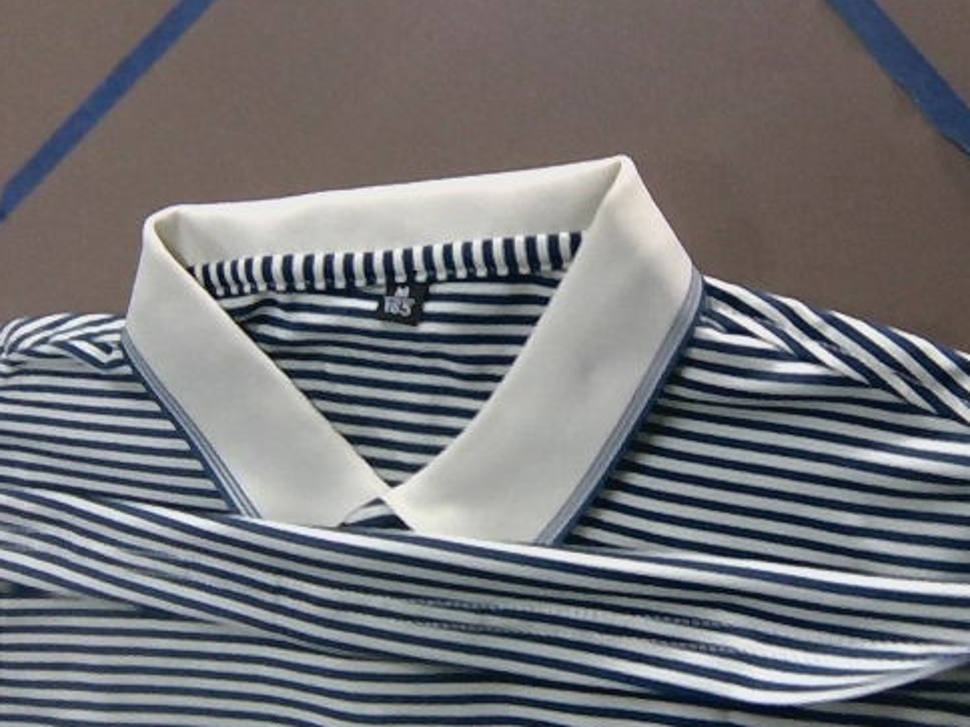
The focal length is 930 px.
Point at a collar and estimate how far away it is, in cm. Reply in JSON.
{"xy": [526, 465], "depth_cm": 27.9}
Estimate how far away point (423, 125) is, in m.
0.291
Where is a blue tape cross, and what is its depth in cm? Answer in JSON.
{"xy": [966, 129], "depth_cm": 24.8}
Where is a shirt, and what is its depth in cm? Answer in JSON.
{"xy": [445, 523], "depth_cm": 28.1}
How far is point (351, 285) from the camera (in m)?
0.291
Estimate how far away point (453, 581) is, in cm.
27.4
